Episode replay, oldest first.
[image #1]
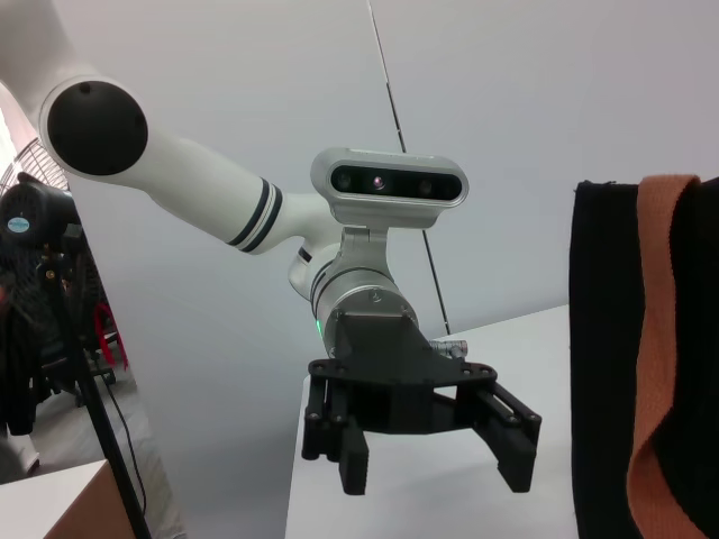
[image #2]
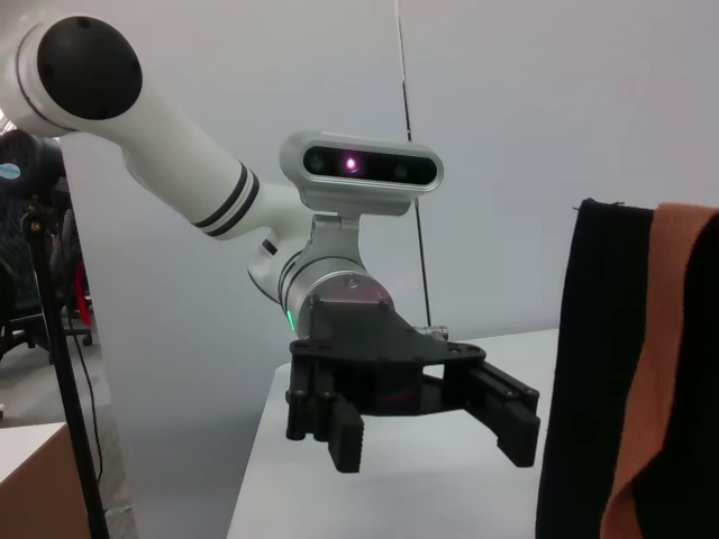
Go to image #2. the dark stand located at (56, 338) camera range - 1.623 m.
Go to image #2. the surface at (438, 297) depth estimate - 0.838 m.
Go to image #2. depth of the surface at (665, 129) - 0.808 m.
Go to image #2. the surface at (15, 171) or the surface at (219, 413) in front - The surface at (219, 413).
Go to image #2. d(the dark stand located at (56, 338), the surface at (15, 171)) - 0.400 m.
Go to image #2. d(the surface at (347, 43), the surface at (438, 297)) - 0.317 m.
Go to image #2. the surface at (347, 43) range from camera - 0.774 m.
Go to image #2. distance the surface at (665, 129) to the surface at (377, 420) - 0.489 m.
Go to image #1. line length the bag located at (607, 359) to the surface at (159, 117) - 0.647 m.
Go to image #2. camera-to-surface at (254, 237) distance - 0.824 m.
